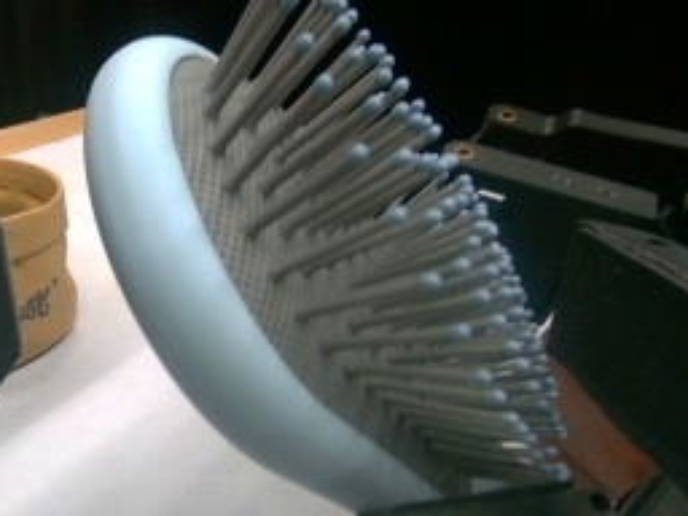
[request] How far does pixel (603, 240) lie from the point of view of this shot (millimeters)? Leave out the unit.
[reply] 79
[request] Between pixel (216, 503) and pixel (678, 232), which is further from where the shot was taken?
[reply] pixel (216, 503)
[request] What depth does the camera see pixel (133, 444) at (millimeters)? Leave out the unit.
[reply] 228
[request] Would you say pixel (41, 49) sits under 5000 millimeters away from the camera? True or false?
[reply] True
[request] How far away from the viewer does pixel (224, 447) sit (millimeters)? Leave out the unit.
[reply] 238
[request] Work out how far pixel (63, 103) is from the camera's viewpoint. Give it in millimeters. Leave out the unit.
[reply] 2203
